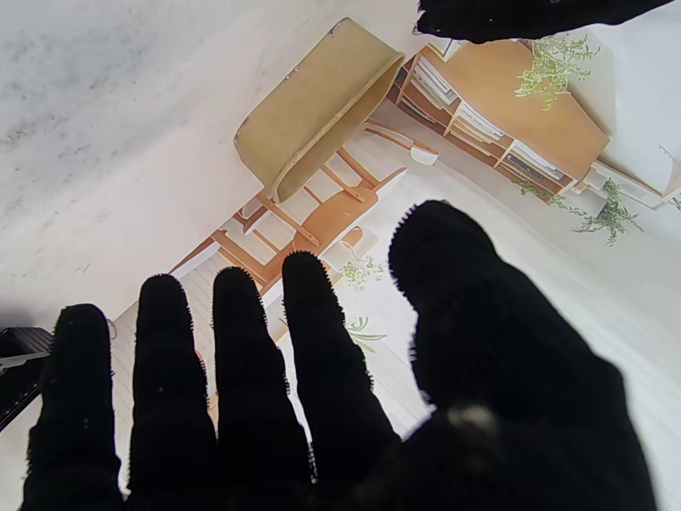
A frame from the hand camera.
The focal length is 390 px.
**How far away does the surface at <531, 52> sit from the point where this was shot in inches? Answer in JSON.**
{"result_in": 33.3}

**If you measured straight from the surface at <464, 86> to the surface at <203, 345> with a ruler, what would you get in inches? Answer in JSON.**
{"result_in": 27.8}

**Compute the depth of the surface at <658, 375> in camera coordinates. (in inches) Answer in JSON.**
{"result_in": 26.1}

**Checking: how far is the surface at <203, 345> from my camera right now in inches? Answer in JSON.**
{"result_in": 20.4}

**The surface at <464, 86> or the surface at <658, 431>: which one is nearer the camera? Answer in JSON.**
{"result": "surface at <658, 431>"}

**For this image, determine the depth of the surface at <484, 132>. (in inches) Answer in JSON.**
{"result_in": 32.1}

